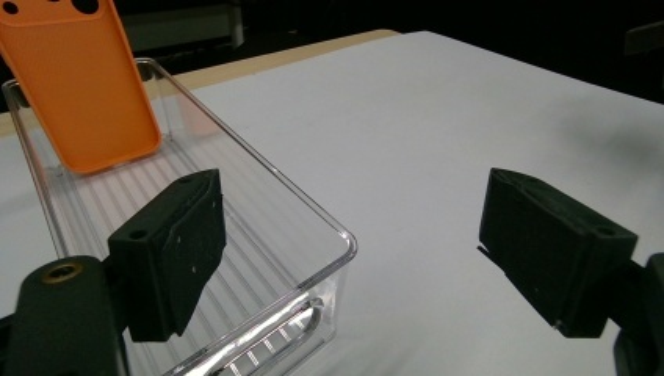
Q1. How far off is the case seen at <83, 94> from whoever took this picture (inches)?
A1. Approximately 10.1 inches.

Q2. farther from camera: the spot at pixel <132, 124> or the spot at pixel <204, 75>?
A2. The spot at pixel <204, 75>.

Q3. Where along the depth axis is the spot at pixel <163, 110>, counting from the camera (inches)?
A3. Approximately 11.9 inches.

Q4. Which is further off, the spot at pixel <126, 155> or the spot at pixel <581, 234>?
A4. The spot at pixel <126, 155>.

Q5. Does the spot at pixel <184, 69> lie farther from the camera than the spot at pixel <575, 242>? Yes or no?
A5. Yes.

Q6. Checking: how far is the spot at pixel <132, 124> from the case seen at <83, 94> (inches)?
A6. Approximately 1.5 inches.

